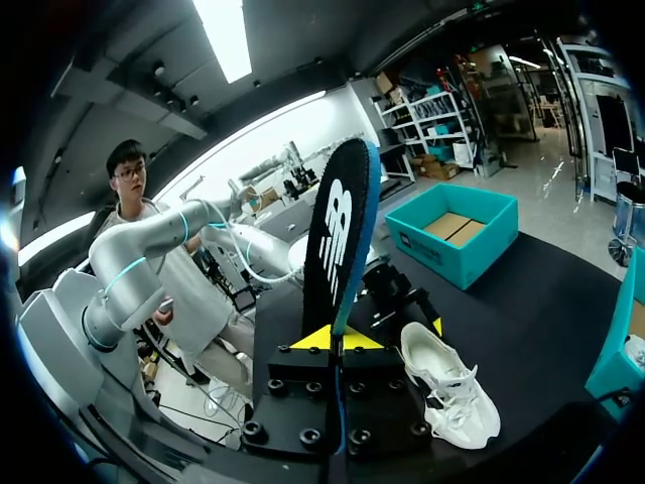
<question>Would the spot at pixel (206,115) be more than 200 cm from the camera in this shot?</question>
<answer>Yes</answer>
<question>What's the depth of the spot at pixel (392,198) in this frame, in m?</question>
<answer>1.332 m</answer>
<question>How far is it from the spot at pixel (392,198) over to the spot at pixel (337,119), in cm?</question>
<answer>398.8 cm</answer>
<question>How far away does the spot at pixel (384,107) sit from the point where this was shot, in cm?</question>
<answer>423.9 cm</answer>
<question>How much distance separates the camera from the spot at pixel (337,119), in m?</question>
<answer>4.278 m</answer>
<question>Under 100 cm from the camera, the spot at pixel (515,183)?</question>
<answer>No</answer>
